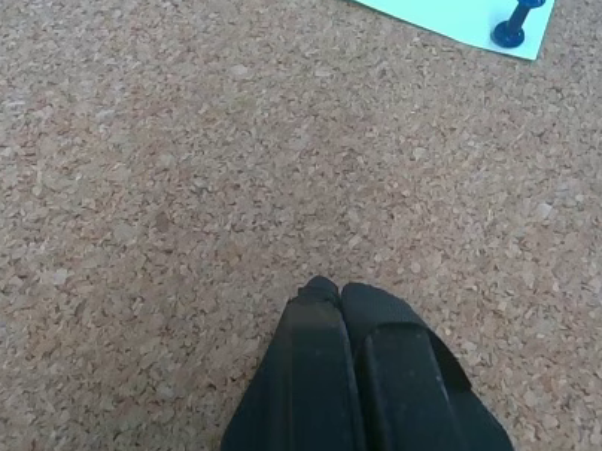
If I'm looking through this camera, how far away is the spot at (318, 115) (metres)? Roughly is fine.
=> 0.13
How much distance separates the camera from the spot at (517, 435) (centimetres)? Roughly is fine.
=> 10
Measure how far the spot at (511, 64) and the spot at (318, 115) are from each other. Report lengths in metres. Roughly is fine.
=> 0.05
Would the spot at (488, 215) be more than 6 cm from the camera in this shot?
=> Yes
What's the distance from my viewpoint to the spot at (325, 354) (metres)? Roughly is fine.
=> 0.07
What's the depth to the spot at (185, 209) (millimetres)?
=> 115
